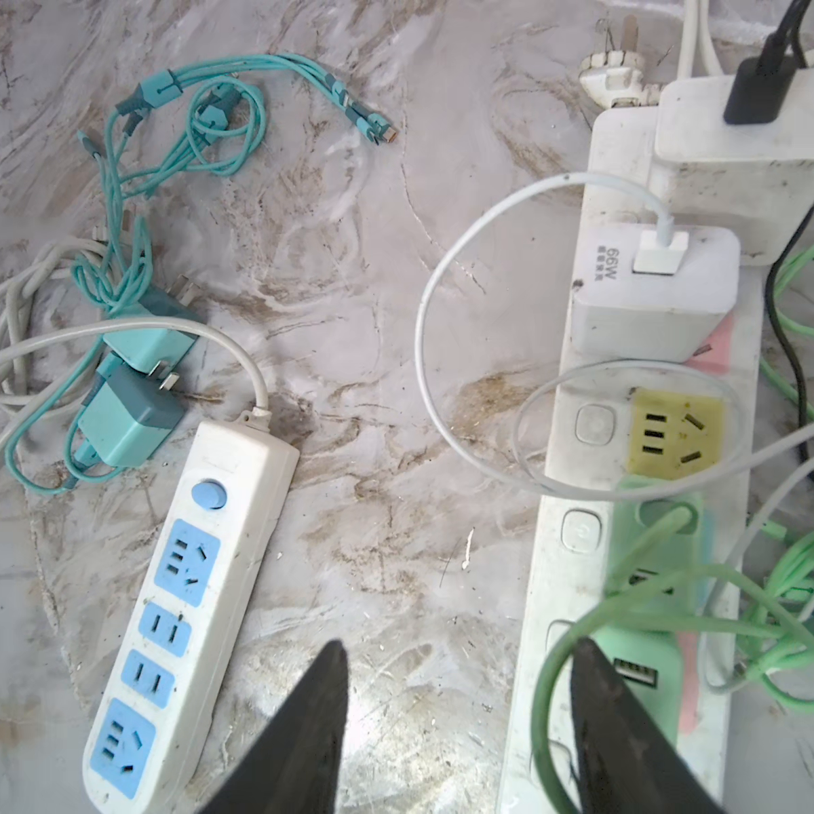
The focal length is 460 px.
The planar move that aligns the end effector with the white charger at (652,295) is 6.1 centimetres to the right and 5.2 centimetres up.
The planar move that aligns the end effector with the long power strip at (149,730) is 15.5 centimetres to the left and 14.8 centimetres down.
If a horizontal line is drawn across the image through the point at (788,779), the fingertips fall above it.
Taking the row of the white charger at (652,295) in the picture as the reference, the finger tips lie below it.
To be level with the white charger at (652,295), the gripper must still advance 8.3 centimetres.
